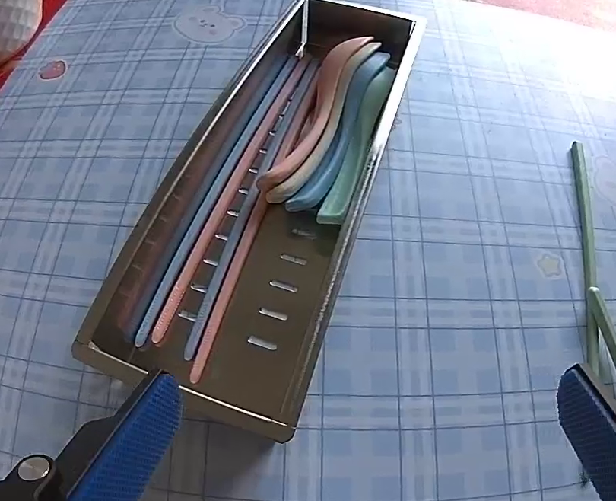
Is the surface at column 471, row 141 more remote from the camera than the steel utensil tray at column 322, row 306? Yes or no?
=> yes
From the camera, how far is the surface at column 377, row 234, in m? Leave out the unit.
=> 0.251
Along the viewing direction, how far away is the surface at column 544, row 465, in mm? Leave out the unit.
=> 185
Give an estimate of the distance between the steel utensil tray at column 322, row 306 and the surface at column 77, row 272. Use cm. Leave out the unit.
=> 14.2
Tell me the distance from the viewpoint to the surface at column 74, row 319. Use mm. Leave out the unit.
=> 222
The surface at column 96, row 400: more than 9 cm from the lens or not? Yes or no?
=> yes
